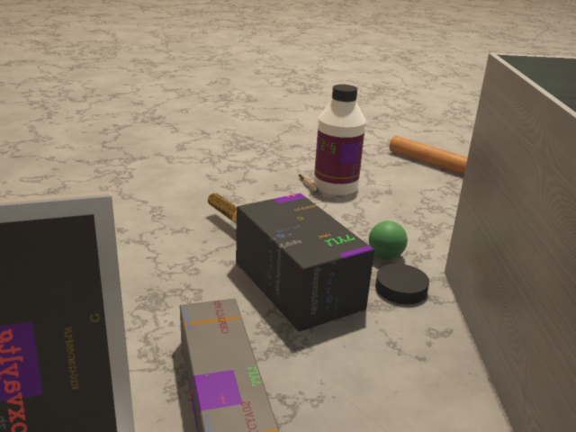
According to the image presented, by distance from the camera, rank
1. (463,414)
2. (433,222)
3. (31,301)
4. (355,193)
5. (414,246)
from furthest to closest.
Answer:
(355,193), (433,222), (414,246), (463,414), (31,301)

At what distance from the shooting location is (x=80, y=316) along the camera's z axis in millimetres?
299

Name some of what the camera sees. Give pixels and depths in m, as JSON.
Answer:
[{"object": "ball", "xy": [388, 239], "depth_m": 0.604}, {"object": "cap", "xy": [401, 283], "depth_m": 0.565}, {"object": "bottle", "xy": [339, 143], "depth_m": 0.727}, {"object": "box", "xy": [303, 260], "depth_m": 0.496}]

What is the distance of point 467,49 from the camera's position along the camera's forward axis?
1.57 metres

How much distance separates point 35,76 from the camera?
3.805 ft

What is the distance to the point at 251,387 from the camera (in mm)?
402

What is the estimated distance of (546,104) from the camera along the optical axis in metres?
0.40

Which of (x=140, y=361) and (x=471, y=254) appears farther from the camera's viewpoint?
(x=471, y=254)

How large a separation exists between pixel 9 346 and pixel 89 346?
0.121 ft

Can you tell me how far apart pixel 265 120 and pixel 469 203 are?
51.9 cm

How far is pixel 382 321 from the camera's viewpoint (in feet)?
1.75

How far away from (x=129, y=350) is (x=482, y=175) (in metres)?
0.33

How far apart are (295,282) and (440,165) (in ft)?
1.37

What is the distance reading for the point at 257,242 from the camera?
551 mm

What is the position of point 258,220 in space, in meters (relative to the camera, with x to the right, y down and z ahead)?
(-0.027, 0.005, 0.553)

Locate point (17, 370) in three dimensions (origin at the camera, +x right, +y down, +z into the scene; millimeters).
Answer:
(-133, 76, 297)

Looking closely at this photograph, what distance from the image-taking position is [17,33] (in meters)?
1.48

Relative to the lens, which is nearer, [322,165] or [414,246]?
[414,246]
